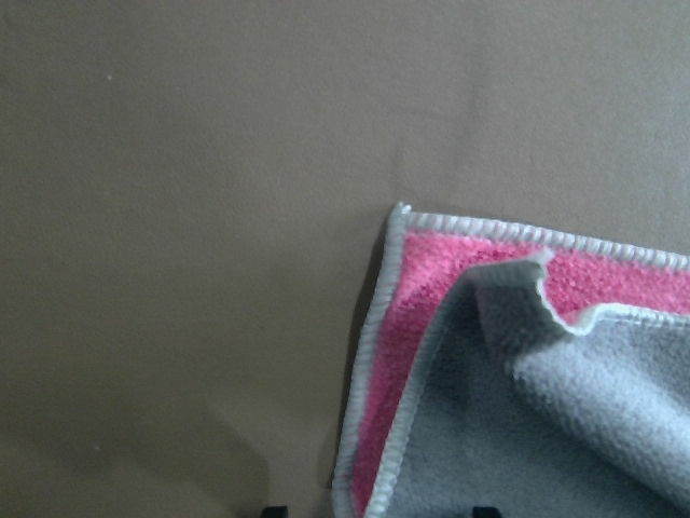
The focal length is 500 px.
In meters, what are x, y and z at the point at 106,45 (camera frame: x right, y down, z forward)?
(-0.068, -0.061, 0.142)

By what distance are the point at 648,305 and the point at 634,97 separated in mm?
70

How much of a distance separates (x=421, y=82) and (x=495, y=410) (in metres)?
0.107

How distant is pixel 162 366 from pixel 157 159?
0.063m

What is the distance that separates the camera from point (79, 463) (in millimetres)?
155

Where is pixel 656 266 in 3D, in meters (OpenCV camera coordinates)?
(0.105, 0.001, 0.170)

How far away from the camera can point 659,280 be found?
0.558 feet

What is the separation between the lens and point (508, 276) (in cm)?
14.5

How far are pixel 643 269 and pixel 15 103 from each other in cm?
20.1

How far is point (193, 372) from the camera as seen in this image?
6.16 inches

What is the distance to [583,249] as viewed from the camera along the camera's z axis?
0.545 ft

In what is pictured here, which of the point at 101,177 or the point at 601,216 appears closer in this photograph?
the point at 101,177

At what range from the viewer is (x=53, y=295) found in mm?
148

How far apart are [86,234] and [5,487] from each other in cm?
8.3

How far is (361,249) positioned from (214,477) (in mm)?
87

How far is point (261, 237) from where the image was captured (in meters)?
0.154

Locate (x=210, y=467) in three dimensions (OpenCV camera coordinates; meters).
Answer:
(-0.043, 0.066, 0.161)

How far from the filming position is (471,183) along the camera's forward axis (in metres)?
0.160

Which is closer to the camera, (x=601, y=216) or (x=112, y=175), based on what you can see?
(x=112, y=175)

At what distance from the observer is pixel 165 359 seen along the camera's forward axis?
0.155m
